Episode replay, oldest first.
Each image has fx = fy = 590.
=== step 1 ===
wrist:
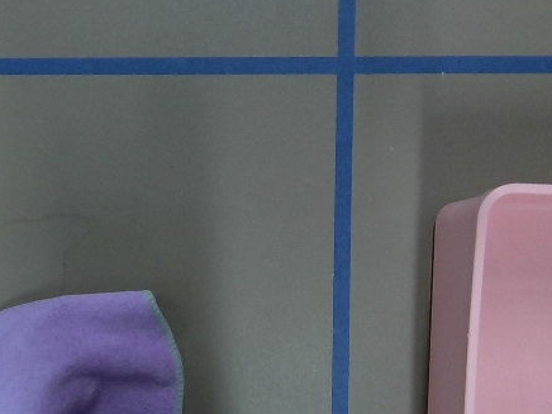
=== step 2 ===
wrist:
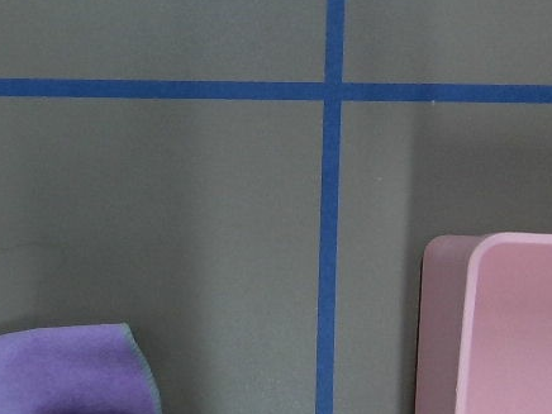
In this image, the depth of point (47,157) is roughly 33.2 centimeters.
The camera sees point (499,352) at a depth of 33.5 centimeters.
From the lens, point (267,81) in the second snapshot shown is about 33.3 centimeters away.
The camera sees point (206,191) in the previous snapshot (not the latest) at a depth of 35.0 centimeters.
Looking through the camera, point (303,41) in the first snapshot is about 34.7 centimeters away.
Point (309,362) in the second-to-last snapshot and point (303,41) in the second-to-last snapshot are 19.2 centimeters apart.
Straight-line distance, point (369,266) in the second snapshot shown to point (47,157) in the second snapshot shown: 19.5 centimeters.
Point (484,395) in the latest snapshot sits 33.6 centimeters from the camera.
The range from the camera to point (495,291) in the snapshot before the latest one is 34.6 centimeters.
